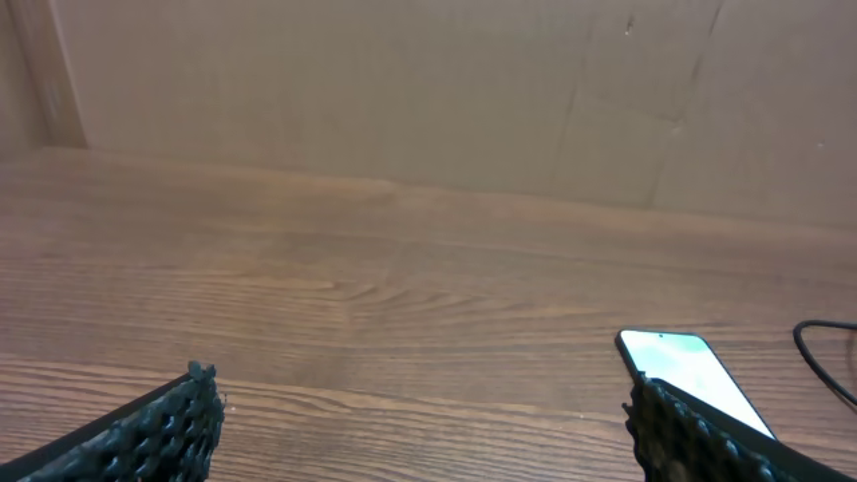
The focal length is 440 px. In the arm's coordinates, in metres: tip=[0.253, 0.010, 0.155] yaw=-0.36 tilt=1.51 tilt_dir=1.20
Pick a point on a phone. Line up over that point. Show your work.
Phone: pixel (674, 356)
Going straight down, the gripper lands: below the image
Gap right in the image ≈ 0.216 m
Gap up in the image ≈ 0.188 m
Image right, in the arm's axes = (cos(yaw), sin(yaw)) = (cos(-0.36), sin(-0.36)) = (0.936, -0.352)
Image up, in the arm's axes = (-sin(yaw), cos(yaw)) = (0.352, 0.936)
Move = gap right · image right + gap up · image up = 0.216 · (0.936, -0.352) + 0.188 · (0.352, 0.936) = (0.268, 0.100) m
Goal = tip + move = (0.253, 0.010) + (0.268, 0.100) = (0.521, 0.110) m
Distance to move = √(0.268² + 0.100²) = 0.286 m
Lined up already (within 0.02 m)? 0.286 ≥ 0.02, so no
